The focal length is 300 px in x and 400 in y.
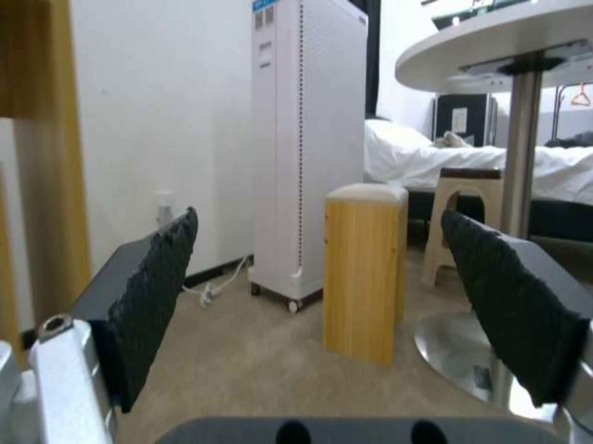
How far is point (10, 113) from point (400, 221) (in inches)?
40.69

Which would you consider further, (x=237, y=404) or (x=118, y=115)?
(x=118, y=115)

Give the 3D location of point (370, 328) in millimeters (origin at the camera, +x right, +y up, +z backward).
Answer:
(233, -259, -948)

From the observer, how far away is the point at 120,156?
47.90 inches

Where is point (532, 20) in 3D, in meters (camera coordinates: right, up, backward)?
(0.491, 0.313, -0.615)

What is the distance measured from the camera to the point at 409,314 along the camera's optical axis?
124.7 cm

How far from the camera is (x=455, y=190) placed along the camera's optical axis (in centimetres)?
149.8

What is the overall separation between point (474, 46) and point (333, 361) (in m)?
0.78

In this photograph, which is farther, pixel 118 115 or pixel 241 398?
pixel 118 115

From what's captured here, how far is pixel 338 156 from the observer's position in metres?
1.37

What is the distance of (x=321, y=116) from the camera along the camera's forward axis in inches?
49.29

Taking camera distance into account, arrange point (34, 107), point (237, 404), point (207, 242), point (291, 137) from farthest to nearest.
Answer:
point (207, 242) > point (291, 137) > point (237, 404) > point (34, 107)

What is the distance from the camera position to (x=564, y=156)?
1.57 m

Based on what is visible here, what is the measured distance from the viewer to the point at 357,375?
903 mm

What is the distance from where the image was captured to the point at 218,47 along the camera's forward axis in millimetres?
1542

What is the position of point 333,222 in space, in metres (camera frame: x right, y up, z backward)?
(0.117, -0.005, -0.971)

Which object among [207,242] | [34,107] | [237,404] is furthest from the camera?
[207,242]

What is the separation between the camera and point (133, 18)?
121.1 cm

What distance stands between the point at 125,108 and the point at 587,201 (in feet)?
7.37

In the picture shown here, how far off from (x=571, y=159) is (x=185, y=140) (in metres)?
2.00

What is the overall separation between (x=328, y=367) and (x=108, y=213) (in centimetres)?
98.0

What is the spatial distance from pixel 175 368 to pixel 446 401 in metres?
0.80

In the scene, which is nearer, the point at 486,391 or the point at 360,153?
the point at 486,391
